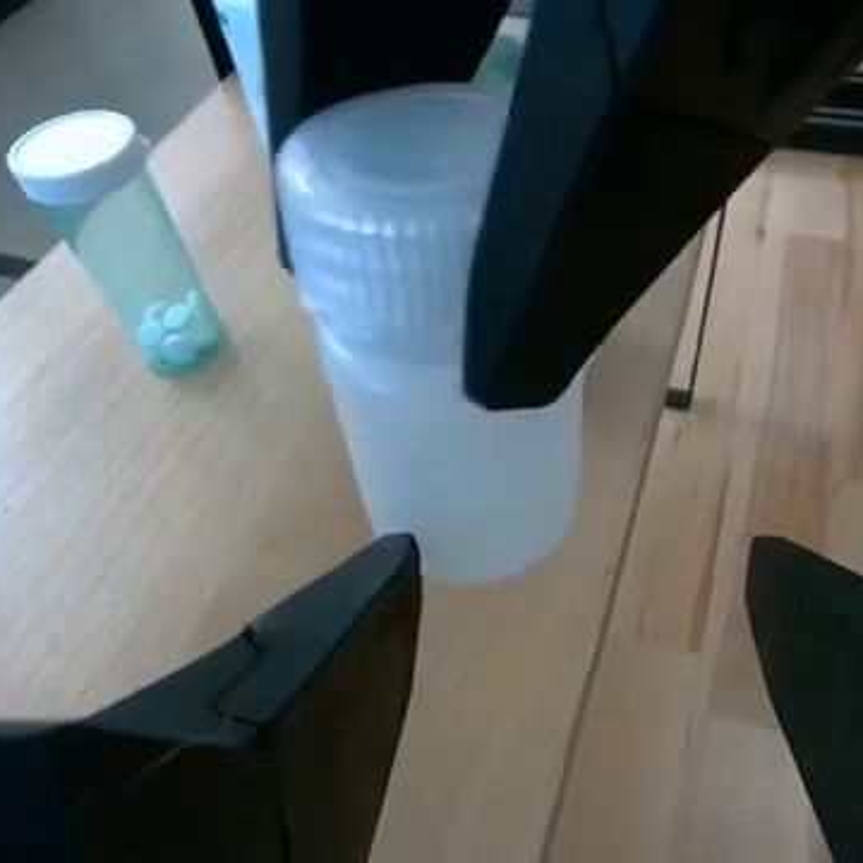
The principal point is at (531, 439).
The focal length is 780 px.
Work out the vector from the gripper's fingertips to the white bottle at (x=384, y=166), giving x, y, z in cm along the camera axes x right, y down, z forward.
(-2.6, -5.0, -2.2)
